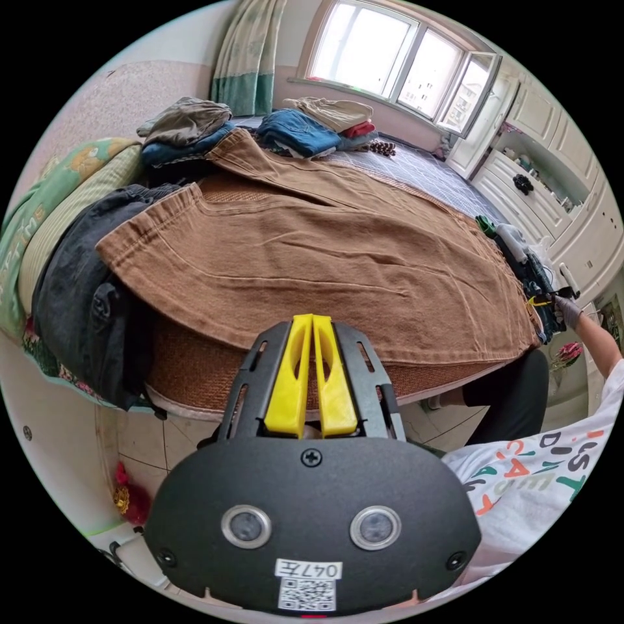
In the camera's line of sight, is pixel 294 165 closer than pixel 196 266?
No

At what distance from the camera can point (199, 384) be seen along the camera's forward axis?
22.7cm

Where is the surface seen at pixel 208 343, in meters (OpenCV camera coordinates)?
(-0.155, 0.040, 0.243)

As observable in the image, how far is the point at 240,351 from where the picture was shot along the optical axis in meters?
0.25

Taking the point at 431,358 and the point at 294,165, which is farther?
the point at 294,165

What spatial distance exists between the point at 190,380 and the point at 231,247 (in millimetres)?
240

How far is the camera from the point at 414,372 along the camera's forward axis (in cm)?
29.1

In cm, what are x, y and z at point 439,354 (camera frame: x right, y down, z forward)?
(24.8, 7.5, 30.7)

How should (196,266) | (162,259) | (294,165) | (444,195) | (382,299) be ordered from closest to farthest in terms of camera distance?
1. (162,259)
2. (196,266)
3. (382,299)
4. (294,165)
5. (444,195)

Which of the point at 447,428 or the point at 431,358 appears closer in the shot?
the point at 431,358

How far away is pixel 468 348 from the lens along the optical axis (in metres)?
0.33

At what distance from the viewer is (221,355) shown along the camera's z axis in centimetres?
24.4

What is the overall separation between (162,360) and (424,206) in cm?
111.3

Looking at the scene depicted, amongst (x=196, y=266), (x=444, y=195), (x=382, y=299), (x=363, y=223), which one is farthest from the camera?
(x=444, y=195)

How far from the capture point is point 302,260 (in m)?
0.32

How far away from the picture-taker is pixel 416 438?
0.96 meters

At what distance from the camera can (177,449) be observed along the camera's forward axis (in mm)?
702

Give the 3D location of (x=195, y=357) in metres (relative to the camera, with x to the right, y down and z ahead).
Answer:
(-0.175, 0.060, 0.235)

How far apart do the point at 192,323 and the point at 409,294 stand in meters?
0.38

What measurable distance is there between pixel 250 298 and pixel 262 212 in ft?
0.76

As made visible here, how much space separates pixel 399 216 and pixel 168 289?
678mm

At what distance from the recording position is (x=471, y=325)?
363 mm

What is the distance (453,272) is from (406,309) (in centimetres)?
28.0
